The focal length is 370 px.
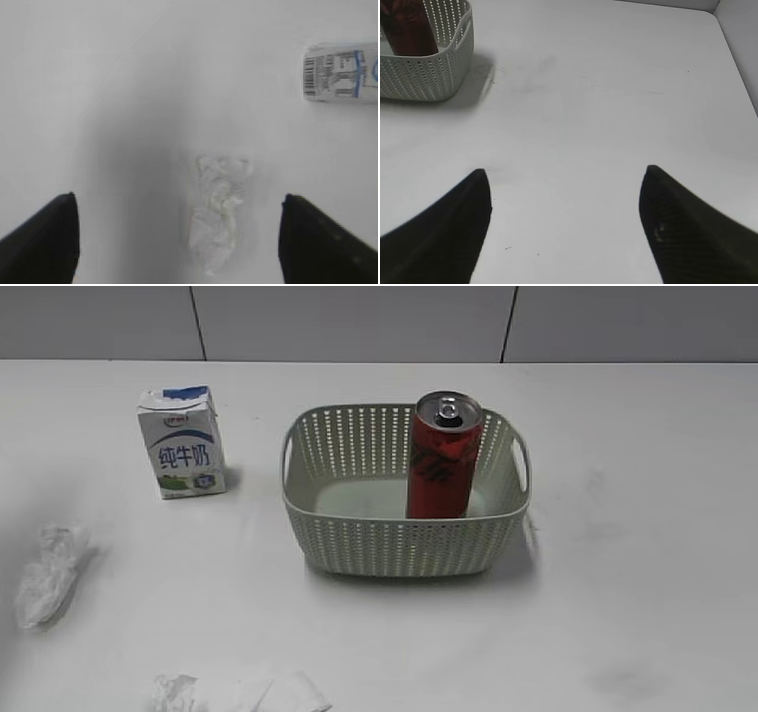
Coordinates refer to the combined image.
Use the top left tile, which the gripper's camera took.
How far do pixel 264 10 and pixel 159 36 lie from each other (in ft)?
0.294

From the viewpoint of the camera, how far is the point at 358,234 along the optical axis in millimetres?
351

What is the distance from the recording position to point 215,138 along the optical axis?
317mm

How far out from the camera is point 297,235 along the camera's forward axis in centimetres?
10.7

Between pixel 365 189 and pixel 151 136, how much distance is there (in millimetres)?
196

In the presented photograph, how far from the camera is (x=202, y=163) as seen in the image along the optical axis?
1.006 feet

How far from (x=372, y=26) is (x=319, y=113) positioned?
85mm

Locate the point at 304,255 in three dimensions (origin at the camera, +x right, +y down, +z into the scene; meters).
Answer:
(0.030, 0.030, 0.103)

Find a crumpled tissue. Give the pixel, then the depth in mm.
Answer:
[217, 212], 310 mm

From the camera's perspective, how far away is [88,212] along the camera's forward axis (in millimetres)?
310

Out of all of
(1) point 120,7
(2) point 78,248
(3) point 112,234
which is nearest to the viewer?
(2) point 78,248

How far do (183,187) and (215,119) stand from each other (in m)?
0.064

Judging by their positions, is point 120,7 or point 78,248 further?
point 120,7

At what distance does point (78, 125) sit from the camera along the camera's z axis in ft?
0.978

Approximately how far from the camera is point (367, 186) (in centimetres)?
34.5

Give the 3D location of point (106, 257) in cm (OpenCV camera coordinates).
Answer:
(-6.9, 9.6, 31.8)

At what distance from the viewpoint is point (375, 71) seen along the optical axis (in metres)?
0.226

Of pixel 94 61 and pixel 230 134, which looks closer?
pixel 94 61
